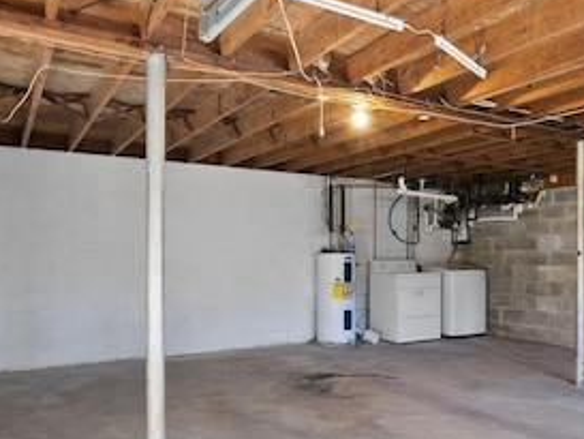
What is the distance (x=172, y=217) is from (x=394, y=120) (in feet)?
10.2

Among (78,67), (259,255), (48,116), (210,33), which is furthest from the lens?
(259,255)

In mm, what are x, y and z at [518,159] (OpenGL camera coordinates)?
(2608, 671, -6077)

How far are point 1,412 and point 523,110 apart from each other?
447cm

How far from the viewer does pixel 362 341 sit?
276 inches

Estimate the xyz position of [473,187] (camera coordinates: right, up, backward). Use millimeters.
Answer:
(2639, 444, -7700)

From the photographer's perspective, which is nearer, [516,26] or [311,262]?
[516,26]

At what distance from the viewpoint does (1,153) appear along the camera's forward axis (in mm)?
5944

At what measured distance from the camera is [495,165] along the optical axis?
6556mm

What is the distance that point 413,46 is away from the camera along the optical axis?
117 inches

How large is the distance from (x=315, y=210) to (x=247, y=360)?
89.8 inches

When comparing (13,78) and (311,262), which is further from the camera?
(311,262)

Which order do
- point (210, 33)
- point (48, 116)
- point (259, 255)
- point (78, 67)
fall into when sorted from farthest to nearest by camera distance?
point (259, 255)
point (48, 116)
point (78, 67)
point (210, 33)

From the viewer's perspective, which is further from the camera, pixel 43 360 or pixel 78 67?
pixel 43 360

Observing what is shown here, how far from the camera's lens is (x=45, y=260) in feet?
19.8

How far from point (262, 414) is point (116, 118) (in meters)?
3.00

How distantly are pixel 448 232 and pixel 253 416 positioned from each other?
5.19 meters

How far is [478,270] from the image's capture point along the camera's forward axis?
7486 millimetres

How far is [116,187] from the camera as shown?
6.40 meters

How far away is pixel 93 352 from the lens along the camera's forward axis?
6126 mm

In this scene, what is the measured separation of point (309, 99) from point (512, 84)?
4.59 ft

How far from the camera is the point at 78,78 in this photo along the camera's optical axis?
4276mm

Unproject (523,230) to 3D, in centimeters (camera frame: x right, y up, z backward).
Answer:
(315, -15, -714)
